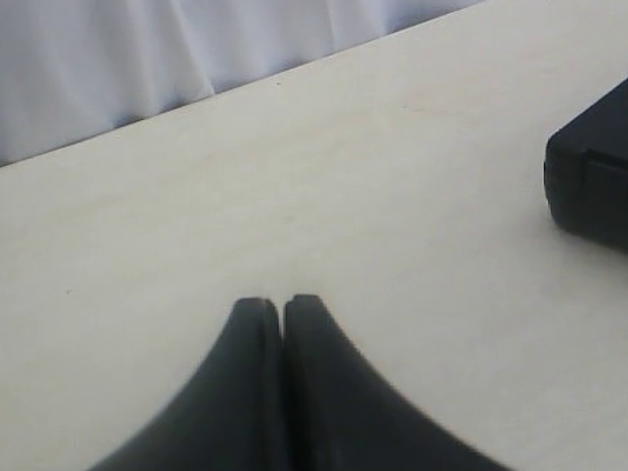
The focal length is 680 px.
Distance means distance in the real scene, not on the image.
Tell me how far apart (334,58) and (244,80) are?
0.10 m

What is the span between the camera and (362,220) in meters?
0.46

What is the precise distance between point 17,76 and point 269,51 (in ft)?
0.80

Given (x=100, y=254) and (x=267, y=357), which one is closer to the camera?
(x=267, y=357)

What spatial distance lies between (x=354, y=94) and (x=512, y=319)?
30.8 cm

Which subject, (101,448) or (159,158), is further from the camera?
(159,158)

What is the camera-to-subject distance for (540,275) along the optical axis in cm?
38.9

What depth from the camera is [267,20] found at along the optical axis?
660 mm

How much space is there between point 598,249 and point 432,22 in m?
0.38

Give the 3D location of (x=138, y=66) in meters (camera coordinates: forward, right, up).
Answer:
(0.641, -0.169, 0.163)

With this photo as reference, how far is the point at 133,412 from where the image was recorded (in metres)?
0.38

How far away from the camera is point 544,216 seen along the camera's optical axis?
0.43m

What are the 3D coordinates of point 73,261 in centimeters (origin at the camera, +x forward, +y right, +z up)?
(50.4, -18.0, -2.0)

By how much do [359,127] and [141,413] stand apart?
29.9 cm

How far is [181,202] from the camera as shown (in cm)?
53.5

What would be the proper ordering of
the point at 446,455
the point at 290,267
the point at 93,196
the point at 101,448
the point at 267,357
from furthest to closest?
the point at 93,196 > the point at 290,267 > the point at 101,448 > the point at 267,357 > the point at 446,455

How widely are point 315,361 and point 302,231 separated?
0.38m

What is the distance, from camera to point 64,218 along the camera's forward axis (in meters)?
0.56

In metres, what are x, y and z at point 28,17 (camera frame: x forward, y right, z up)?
(0.588, -0.255, 0.195)

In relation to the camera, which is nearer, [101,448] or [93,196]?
[101,448]

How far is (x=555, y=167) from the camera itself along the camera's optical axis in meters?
0.39

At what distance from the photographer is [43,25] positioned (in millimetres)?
596

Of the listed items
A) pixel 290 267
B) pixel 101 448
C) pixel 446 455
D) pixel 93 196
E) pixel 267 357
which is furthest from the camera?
pixel 93 196
